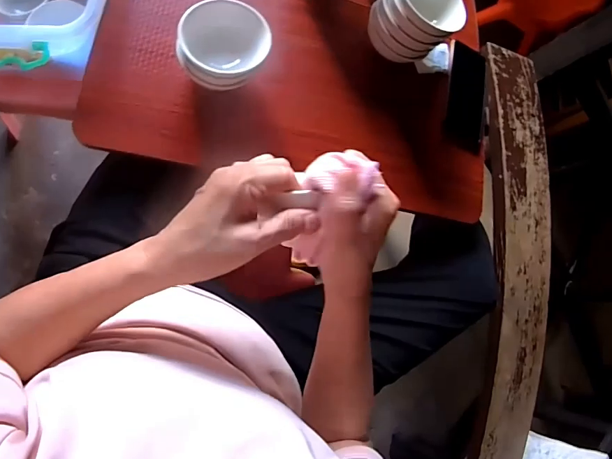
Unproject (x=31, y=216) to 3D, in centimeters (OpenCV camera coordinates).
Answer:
(-68.2, -2.5, 92.1)

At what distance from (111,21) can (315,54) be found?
277 millimetres

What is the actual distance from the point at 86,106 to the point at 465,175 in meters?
0.541

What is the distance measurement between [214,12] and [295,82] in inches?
5.87

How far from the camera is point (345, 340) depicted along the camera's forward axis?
0.374 meters

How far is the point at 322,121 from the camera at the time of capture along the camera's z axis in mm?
550

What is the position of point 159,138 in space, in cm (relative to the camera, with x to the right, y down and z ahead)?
(-17.3, -10.8, 48.2)

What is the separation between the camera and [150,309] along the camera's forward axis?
38.3cm

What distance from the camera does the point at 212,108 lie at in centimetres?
49.7

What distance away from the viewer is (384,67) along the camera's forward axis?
0.585 m

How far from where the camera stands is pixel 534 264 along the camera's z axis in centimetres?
69.8

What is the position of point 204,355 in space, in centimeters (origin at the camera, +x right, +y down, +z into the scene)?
(-9.1, 11.8, 37.9)

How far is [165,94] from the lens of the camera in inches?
18.94

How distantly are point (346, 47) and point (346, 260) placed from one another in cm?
37.7

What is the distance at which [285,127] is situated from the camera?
0.530 metres

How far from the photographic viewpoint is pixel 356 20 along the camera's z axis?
582 millimetres
